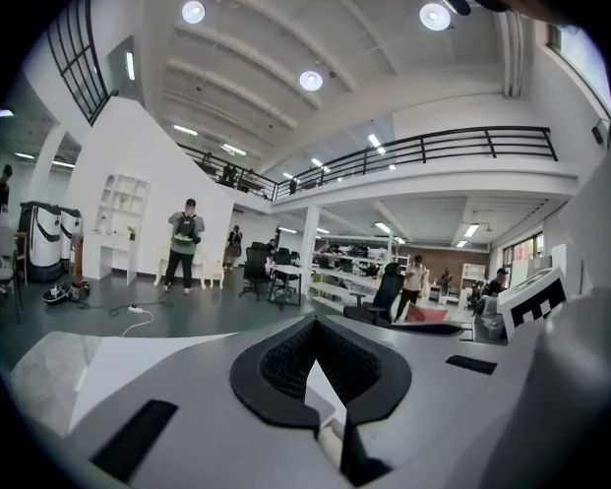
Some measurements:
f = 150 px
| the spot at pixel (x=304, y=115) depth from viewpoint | 4.91 metres. |
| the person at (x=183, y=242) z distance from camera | 2.38 metres. |
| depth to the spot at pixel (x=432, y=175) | 2.11 metres. |
